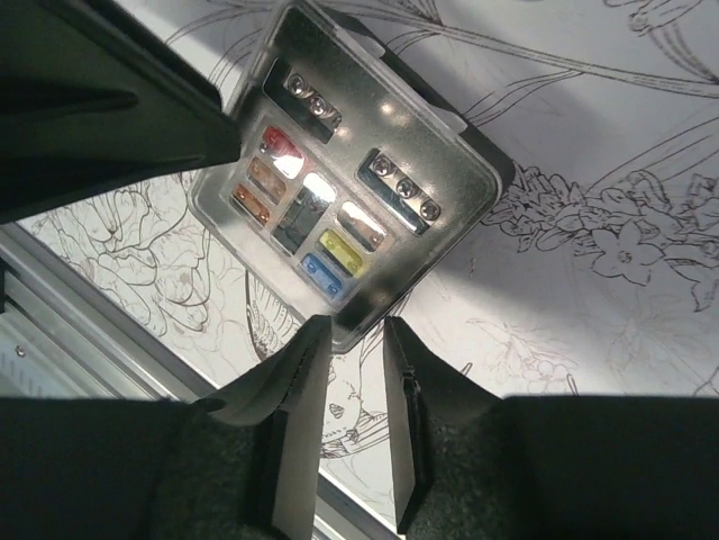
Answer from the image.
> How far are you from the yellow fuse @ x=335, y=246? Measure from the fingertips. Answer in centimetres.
2.7
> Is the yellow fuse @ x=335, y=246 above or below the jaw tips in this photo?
above
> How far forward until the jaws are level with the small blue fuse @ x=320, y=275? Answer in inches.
0.6
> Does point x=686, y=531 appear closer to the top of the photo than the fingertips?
no
